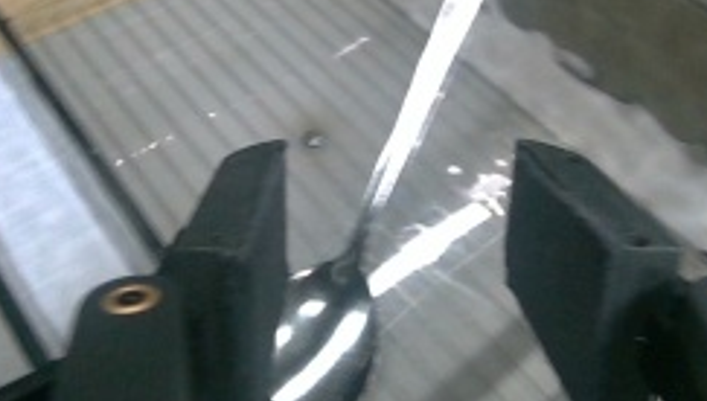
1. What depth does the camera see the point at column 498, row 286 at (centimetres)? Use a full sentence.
The z-distance from the camera to the point at column 498, row 286 is 20.2 centimetres.
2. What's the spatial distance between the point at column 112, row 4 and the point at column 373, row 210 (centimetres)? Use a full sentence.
Measured in 3D, the distance from the point at column 112, row 4 to the point at column 373, row 210 is 14.9 centimetres.
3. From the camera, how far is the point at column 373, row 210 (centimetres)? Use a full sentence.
From where the picture was taken, the point at column 373, row 210 is about 21.0 centimetres away.
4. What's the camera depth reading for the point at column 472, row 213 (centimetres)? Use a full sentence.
The photo places the point at column 472, row 213 at a depth of 21.6 centimetres.
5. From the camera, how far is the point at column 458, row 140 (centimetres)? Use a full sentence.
The distance from the camera to the point at column 458, row 140 is 23.2 centimetres.
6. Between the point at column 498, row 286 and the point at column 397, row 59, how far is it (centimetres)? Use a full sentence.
Measured in 3D, the distance from the point at column 397, row 59 to the point at column 498, row 286 is 10.2 centimetres.
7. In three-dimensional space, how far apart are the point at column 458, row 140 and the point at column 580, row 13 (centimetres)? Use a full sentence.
The direct distance between the point at column 458, row 140 and the point at column 580, row 13 works out to 6.1 centimetres.
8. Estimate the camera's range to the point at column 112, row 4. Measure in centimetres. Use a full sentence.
The point at column 112, row 4 has a depth from the camera of 26.1 centimetres.
